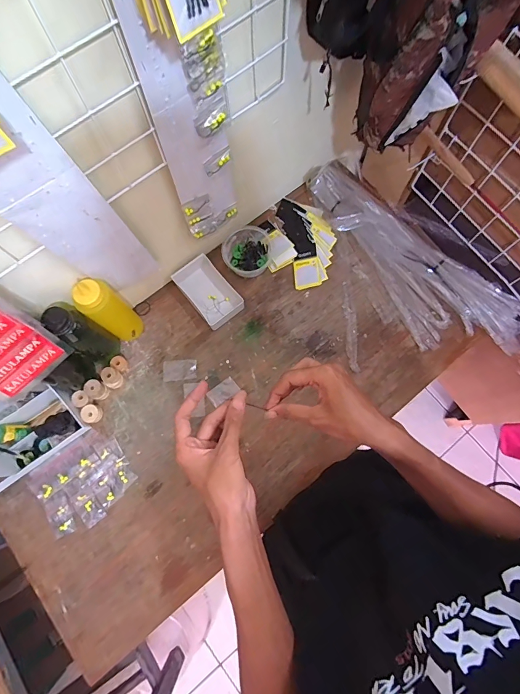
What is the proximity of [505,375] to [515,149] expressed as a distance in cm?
54.2

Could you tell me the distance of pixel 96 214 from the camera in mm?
478

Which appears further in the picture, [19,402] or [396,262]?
[396,262]

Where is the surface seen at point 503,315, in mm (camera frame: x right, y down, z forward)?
(456, -60, 690)

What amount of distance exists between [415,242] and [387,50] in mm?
342

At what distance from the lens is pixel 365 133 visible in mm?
608

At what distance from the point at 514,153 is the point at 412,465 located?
53.1 centimetres

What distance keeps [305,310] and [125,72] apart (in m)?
0.482

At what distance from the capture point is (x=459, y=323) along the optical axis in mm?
719

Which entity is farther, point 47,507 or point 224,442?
point 47,507

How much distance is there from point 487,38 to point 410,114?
0.360ft

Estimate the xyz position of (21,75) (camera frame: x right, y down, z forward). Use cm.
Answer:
(-21.0, -23.9, 32.3)

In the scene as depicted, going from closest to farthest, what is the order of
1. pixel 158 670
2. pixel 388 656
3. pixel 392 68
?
pixel 388 656
pixel 392 68
pixel 158 670

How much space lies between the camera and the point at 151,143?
467mm

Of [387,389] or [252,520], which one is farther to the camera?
[387,389]

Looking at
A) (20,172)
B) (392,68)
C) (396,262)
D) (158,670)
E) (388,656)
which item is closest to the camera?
(388,656)

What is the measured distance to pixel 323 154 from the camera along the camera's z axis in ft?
2.543

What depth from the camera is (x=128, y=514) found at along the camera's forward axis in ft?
2.177

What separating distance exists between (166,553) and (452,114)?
90.1cm

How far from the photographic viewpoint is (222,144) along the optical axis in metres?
0.532

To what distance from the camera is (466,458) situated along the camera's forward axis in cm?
136.2

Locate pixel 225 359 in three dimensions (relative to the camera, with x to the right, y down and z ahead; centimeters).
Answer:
(-6.8, 2.4, 72.7)

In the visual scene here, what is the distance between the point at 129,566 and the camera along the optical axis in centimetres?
63.7
